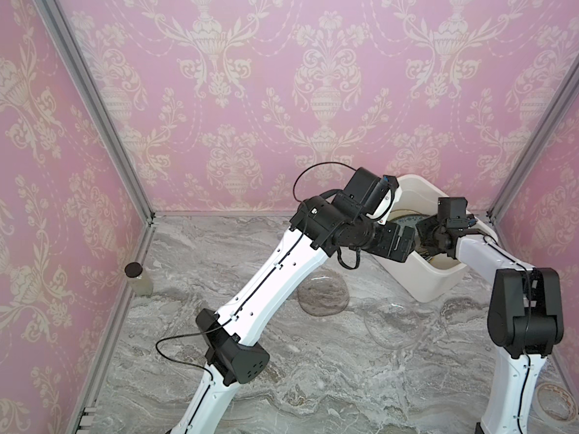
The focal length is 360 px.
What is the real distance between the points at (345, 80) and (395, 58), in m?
0.127
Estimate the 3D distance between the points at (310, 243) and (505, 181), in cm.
93.4
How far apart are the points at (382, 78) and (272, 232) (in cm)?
55.6
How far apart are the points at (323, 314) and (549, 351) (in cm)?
53.8
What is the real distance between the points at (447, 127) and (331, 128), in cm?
32.9
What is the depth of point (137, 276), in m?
0.967
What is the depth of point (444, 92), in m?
0.941
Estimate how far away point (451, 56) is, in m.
0.874
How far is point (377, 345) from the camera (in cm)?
92.7
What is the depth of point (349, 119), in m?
0.996
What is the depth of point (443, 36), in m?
0.838
